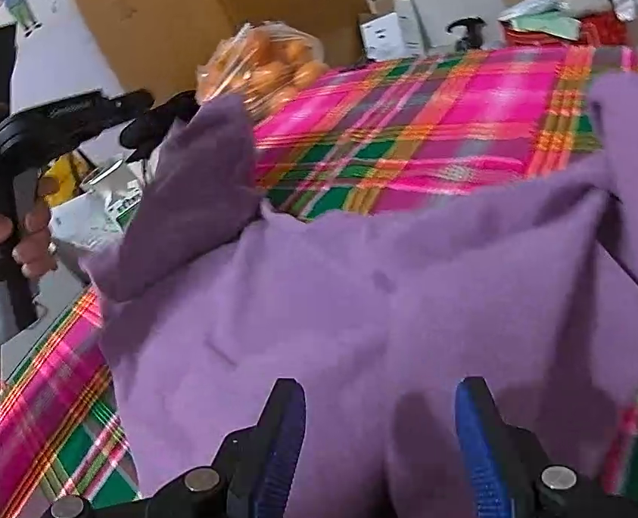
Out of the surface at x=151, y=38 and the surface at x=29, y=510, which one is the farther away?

The surface at x=151, y=38.

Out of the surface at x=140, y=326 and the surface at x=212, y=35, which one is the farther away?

The surface at x=212, y=35.

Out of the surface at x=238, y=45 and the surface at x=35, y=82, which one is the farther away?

The surface at x=35, y=82.

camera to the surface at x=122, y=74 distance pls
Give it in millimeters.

1588 millimetres.

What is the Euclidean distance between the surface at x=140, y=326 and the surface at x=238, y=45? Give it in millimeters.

752 millimetres.

